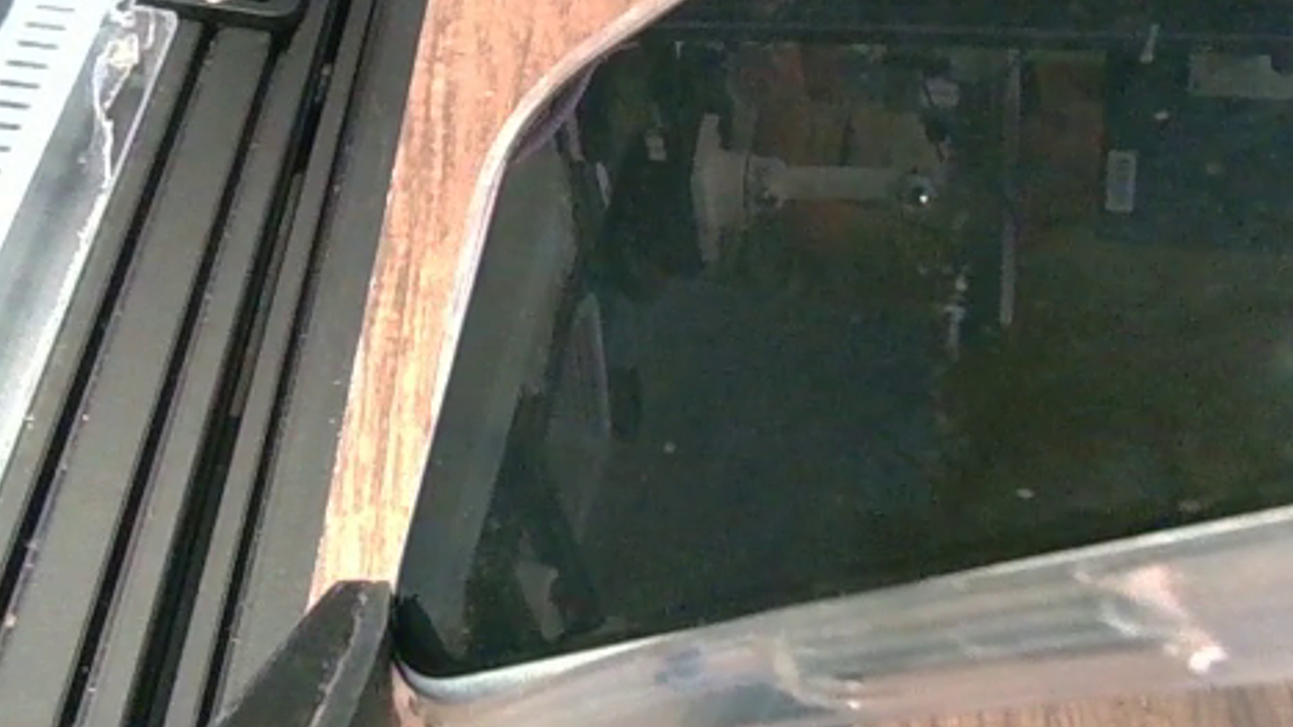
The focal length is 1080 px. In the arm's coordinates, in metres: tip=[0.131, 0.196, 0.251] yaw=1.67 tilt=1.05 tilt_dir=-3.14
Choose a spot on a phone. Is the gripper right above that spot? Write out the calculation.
Phone: at (962, 377)
Where the gripper would land: (532, 651)
Gap right in the picture ~ 0.015 m
Gap up in the picture ~ 0.002 m
Picture right, in the arm's axes = (cos(yaw), sin(yaw)) = (cos(1.67), sin(1.67)) = (-0.099, 0.995)
Picture up, in the arm's axes = (-sin(yaw), cos(yaw)) = (-0.995, -0.099)
Move = gap right * picture right + gap up * picture up = 0.015 * (-0.099, 0.995) + 0.002 * (-0.995, -0.099) = (-0.003, 0.015) m
Target = tip + move = (0.131, 0.196) + (-0.003, 0.015) = (0.128, 0.211) m
Length of the move = sqrt((-0.003)**2 + 0.015**2) = 0.015 m
Lined up (within 0.02 m)? 0.015 < 0.02, so yes
